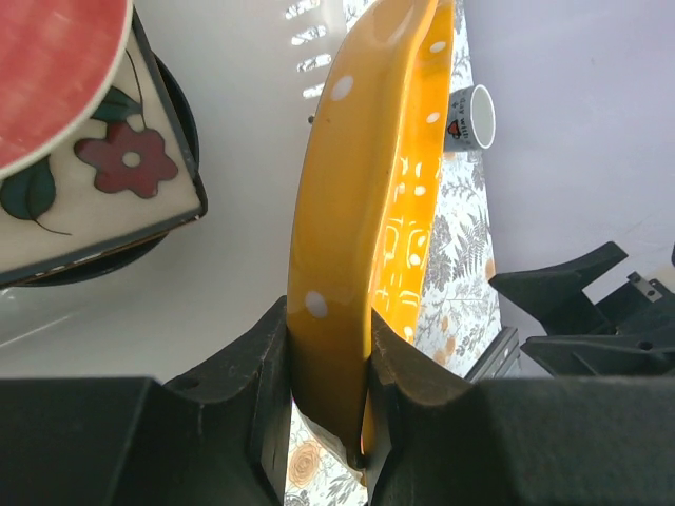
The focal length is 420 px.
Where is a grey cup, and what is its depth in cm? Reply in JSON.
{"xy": [469, 127], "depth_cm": 43.2}
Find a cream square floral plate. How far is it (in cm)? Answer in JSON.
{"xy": [116, 187], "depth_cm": 19.5}
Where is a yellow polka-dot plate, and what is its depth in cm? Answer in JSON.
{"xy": [371, 171], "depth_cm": 8.9}
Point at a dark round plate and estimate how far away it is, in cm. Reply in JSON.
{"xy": [109, 264], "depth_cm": 19.9}
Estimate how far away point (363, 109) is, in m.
0.091
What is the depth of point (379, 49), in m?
0.094
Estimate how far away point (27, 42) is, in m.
0.170
